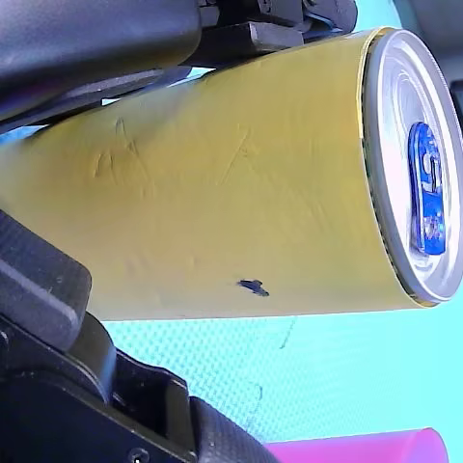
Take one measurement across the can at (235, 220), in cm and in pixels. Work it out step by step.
Real size ≈ 5.3 cm
Opposite edges: (226, 69), (242, 315)
Size in the image = √((242 − 226)² + (315 − 69)²) = 247 px
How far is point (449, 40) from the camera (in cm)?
226.3
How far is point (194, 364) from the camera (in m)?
0.287
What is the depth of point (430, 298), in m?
0.125
